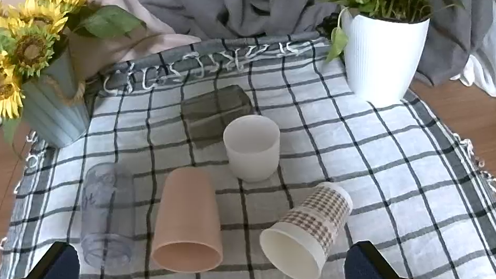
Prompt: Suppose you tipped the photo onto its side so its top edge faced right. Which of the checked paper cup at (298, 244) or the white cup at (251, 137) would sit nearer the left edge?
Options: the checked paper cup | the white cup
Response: the checked paper cup

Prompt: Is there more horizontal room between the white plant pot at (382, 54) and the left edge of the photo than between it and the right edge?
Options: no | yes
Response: yes

